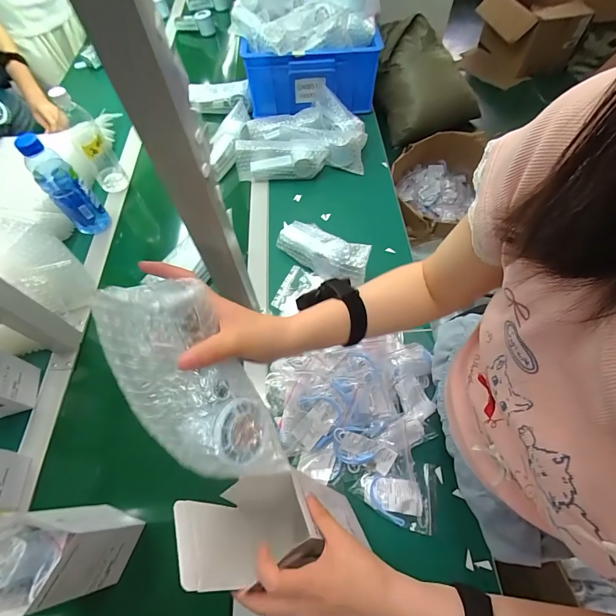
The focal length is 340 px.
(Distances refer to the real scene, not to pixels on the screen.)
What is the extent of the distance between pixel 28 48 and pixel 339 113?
103.3 centimetres

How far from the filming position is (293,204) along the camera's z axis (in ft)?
2.738

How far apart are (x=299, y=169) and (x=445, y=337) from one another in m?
0.511

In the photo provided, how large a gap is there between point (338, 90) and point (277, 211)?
13.93 inches

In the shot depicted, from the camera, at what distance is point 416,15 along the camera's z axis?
5.173 ft

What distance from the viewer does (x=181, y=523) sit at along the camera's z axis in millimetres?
291

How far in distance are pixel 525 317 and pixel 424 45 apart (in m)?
1.920

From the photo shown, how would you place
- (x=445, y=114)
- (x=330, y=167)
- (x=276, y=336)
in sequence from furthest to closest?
(x=445, y=114) → (x=330, y=167) → (x=276, y=336)

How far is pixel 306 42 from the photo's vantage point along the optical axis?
0.795 metres

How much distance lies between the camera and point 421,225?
118.8 cm

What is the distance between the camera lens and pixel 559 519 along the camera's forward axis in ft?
0.698

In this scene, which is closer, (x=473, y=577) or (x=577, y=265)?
(x=577, y=265)

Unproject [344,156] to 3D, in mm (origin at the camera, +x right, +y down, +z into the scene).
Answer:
(86, -358, 790)

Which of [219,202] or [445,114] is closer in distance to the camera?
[219,202]

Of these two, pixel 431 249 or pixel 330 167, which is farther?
pixel 431 249

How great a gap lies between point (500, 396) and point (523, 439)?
3.2 centimetres

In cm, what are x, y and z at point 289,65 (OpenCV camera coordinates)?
(-4.4, -57.8, 79.5)

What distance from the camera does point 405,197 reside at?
142.6cm

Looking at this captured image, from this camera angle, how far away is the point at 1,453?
18.66 inches

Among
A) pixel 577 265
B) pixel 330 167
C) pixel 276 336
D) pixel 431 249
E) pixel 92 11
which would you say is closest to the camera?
pixel 577 265

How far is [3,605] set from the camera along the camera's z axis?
0.317m

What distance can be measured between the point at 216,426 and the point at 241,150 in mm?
665

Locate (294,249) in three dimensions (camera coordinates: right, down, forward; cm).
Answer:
(-2.7, -11.5, 66.1)
